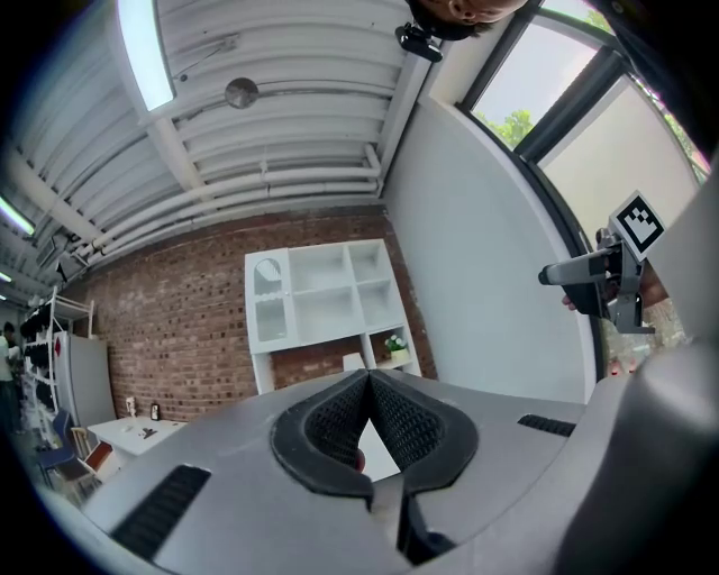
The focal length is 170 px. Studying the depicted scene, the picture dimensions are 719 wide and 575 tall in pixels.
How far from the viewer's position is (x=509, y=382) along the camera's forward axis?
2.448 feet

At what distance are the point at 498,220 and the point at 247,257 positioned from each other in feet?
4.975

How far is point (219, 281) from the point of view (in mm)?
1199

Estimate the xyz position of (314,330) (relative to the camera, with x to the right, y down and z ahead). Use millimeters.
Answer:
(-366, 327, 1198)

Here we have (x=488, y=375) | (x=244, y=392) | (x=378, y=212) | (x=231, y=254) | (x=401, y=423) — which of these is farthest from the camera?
(x=378, y=212)

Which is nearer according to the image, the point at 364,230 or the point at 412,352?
the point at 412,352

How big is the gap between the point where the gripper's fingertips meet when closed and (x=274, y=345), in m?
0.981

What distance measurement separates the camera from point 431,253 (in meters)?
1.267

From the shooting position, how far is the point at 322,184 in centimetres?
133.8

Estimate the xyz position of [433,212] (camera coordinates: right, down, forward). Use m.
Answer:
(0.518, -0.552, 1.168)

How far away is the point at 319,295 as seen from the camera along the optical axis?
116.7cm

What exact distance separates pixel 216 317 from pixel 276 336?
717mm

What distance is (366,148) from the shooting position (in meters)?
1.370

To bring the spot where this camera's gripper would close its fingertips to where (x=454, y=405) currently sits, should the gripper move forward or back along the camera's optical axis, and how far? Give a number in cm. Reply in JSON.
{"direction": "back", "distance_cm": 5.5}

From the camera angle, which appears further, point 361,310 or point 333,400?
point 361,310

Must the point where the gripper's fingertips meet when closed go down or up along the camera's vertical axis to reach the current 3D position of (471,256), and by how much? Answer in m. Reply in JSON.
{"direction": "up", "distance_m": 0.237}

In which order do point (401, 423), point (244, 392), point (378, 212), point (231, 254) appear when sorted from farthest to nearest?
point (378, 212) > point (231, 254) > point (244, 392) > point (401, 423)

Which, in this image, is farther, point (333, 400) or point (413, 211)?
point (413, 211)

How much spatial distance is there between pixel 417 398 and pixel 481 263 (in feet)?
3.521

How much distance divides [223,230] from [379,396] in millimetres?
1950

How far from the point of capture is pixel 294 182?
1322 millimetres

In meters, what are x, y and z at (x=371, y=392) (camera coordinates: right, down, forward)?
(0.005, 0.067, 0.097)

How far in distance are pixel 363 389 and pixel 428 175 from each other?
1443 mm

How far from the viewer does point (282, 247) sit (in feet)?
4.595

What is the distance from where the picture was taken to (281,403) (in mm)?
62

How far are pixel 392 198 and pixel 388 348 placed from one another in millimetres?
1452

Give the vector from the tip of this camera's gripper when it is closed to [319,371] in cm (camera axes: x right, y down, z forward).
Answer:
(-34.0, 58.5, 106.7)
